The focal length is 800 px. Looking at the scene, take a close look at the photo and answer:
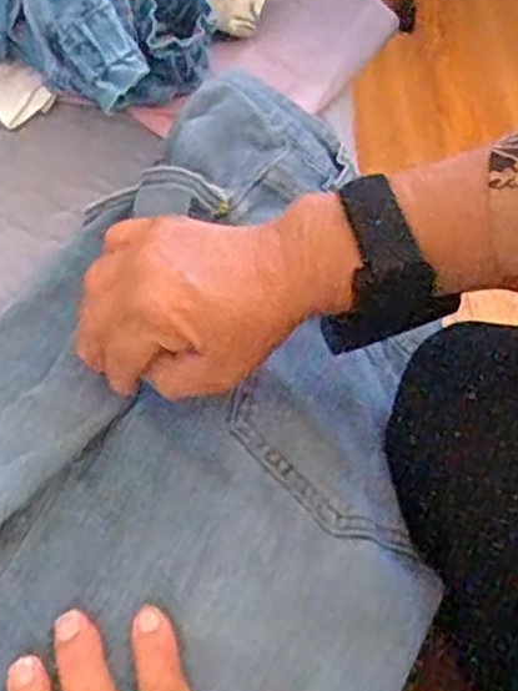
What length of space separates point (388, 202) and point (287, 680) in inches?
8.38

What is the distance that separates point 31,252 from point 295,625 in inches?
10.55

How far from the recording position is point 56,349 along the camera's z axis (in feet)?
1.472

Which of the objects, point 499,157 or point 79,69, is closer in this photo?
point 499,157

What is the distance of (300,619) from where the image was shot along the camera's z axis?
388 millimetres

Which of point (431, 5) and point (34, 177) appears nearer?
point (34, 177)

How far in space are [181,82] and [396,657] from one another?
37.6 cm

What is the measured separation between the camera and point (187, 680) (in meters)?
0.375

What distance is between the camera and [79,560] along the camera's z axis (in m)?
0.394

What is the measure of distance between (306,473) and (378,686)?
0.311 ft

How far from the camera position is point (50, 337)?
0.452 metres

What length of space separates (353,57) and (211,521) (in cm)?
40.1

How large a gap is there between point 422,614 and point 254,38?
0.416 meters

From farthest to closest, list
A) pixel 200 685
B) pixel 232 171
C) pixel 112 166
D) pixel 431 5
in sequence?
pixel 431 5
pixel 112 166
pixel 232 171
pixel 200 685

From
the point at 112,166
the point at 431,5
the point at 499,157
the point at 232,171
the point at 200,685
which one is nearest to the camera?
the point at 499,157

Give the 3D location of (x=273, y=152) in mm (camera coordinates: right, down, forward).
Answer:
(10, -124, 502)

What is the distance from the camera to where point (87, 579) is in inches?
15.40

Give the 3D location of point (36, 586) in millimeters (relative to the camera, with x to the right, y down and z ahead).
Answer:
(-101, 107, 389)

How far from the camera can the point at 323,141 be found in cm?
53.1

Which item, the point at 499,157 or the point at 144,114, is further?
the point at 144,114

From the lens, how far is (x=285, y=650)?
1.258 feet

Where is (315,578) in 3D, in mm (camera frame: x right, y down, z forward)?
(25, 103, 393)

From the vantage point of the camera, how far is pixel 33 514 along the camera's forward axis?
398mm
